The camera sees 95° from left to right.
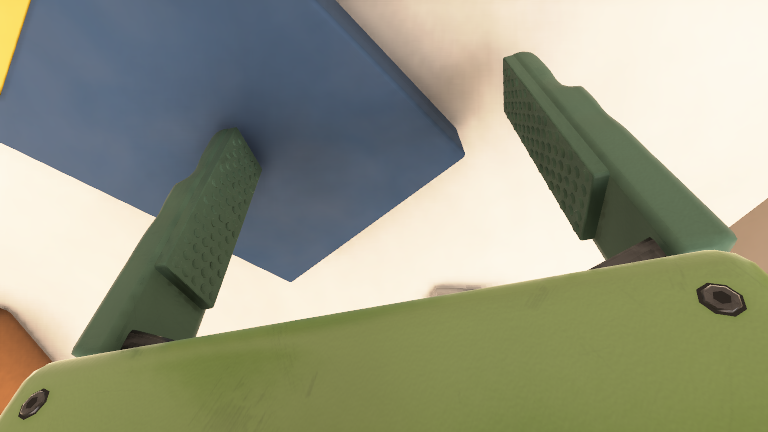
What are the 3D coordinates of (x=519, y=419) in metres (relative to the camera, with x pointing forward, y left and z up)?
(0.037, -0.014, -0.021)

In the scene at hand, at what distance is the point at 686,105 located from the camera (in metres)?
0.169

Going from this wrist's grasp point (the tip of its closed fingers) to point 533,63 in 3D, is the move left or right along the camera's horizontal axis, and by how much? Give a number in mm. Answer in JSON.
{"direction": "right", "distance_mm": 54}

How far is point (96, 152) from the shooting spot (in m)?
0.147

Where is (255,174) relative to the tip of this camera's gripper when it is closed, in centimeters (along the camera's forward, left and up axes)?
(0.6, 4.8, -2.1)

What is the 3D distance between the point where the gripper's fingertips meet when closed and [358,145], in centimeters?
1.3

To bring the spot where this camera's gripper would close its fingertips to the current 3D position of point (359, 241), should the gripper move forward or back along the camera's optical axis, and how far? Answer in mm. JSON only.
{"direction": "forward", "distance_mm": 86}

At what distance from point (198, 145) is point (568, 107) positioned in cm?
13.6

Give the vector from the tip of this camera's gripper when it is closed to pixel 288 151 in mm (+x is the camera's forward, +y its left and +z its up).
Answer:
(9, 35, -11)

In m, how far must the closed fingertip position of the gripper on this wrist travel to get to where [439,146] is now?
0.032

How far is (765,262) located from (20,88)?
1562mm

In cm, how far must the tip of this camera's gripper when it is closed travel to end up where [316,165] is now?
3.3

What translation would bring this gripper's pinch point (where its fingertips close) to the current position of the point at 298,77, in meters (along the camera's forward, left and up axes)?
(-0.012, 0.026, 0.012)

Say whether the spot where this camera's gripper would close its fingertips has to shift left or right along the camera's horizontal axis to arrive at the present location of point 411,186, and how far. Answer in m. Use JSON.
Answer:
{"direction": "right", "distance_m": 0.018}

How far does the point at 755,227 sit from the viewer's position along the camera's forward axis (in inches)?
42.52

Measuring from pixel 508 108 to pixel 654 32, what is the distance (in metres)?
0.076

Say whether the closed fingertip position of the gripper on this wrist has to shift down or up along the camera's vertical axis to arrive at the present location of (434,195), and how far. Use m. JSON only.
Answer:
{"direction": "down", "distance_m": 0.027}

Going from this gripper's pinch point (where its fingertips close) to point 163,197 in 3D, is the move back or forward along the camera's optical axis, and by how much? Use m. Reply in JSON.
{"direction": "forward", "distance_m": 0.024}

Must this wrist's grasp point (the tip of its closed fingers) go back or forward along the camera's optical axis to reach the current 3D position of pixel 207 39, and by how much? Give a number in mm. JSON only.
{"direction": "back", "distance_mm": 22}

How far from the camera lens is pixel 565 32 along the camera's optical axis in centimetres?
14.4
